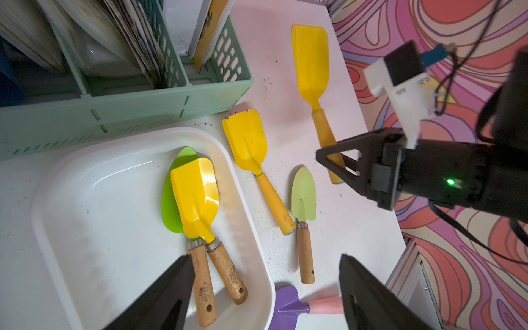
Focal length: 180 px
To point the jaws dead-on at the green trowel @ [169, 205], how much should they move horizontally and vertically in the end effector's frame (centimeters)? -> left 11.8 and down 6.0
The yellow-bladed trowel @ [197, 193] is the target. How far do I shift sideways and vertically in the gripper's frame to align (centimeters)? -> left 8.5 and down 4.9
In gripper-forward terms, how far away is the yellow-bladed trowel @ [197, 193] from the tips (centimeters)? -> 12.7
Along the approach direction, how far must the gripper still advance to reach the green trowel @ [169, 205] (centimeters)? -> 12.0
